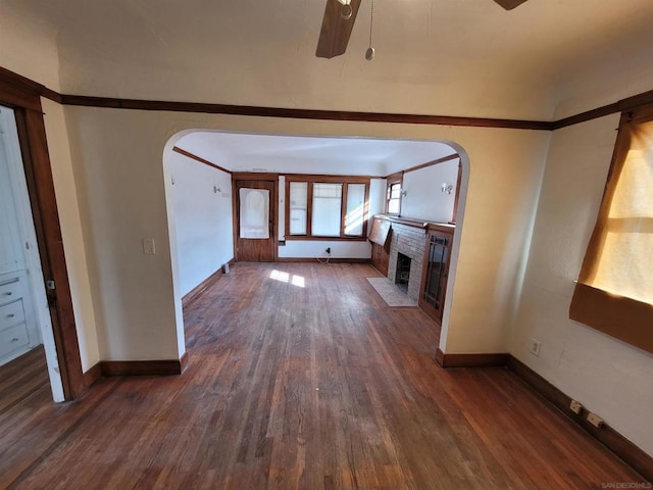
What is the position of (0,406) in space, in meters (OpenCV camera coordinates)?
(-2.25, 1.12, 1.80)

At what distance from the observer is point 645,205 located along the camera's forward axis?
58.1 inches

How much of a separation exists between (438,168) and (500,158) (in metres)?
1.79

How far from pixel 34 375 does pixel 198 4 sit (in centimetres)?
297

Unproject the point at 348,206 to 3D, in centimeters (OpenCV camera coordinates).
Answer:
(52, -91, 621)

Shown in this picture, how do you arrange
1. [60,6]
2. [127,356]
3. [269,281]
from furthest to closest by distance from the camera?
[269,281]
[127,356]
[60,6]

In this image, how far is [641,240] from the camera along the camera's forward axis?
1492 millimetres

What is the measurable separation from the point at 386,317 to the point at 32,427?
3190 mm

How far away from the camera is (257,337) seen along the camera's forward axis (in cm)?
283

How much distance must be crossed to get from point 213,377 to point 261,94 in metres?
2.26

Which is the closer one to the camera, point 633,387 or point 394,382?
point 633,387

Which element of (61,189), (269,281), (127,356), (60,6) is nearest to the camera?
(60,6)

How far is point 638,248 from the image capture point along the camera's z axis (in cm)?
150

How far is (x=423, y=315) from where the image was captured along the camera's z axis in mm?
3508

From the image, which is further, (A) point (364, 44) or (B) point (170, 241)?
(B) point (170, 241)

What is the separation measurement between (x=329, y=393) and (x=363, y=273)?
3.65 metres

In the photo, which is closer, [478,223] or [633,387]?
[633,387]

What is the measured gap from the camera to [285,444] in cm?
161

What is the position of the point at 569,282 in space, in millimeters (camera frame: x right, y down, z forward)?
(1760, 269, 1887)

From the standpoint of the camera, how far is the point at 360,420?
1804 mm

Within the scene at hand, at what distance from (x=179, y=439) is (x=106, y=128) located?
6.97 feet

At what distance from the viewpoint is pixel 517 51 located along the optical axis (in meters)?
1.61

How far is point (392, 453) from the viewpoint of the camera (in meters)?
1.57
